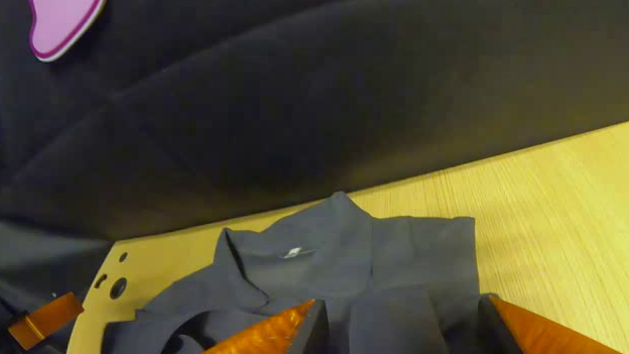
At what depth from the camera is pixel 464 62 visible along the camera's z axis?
21.3 cm

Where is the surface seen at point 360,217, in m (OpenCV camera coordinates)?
(0.045, 0.046, 0.320)

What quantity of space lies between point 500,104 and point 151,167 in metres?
0.371

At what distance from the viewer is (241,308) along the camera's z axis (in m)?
0.299

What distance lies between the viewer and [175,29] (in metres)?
0.203

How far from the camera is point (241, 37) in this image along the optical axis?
0.210 meters

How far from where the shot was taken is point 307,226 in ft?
1.140

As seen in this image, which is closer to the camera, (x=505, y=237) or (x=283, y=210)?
(x=505, y=237)

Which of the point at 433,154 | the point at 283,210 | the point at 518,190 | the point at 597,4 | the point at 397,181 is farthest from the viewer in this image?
the point at 283,210

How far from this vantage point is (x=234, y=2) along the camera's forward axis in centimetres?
18.7

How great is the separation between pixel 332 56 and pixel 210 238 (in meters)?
0.331

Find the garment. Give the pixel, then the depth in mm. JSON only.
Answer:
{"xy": [349, 261], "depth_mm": 285}

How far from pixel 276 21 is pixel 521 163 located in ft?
0.921

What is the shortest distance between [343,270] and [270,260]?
9.4 centimetres

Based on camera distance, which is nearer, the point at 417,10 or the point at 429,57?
the point at 417,10

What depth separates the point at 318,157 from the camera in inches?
12.45

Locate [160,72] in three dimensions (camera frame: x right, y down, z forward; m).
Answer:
(-0.133, -0.094, 0.235)

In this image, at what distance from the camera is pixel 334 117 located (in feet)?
0.889
